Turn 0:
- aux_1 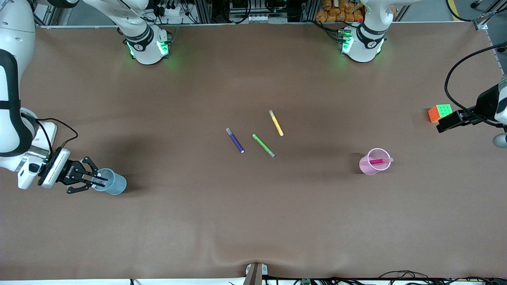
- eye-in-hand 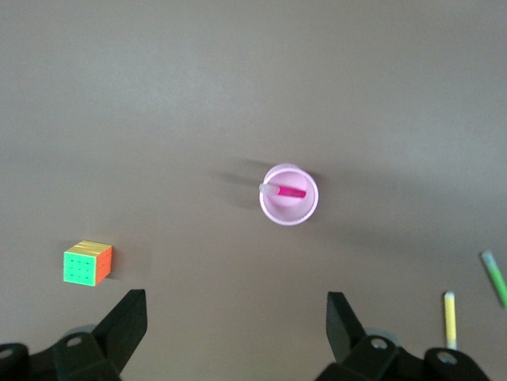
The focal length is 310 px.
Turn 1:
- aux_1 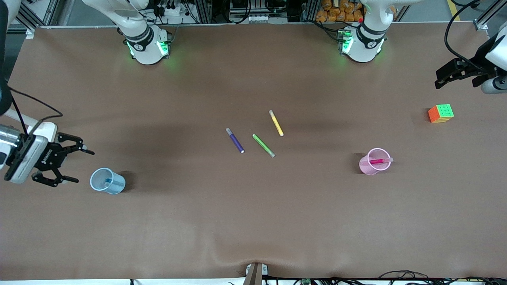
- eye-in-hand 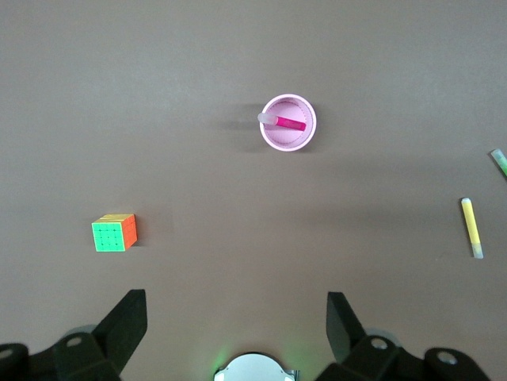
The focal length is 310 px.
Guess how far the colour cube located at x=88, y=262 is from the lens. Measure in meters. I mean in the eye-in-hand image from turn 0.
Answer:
0.552m
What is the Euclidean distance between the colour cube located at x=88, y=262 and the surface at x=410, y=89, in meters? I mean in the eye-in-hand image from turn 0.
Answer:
0.646m
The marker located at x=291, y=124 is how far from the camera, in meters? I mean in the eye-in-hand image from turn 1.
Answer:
0.532m
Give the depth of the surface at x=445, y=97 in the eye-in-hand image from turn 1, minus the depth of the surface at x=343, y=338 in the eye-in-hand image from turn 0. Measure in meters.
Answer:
0.440m
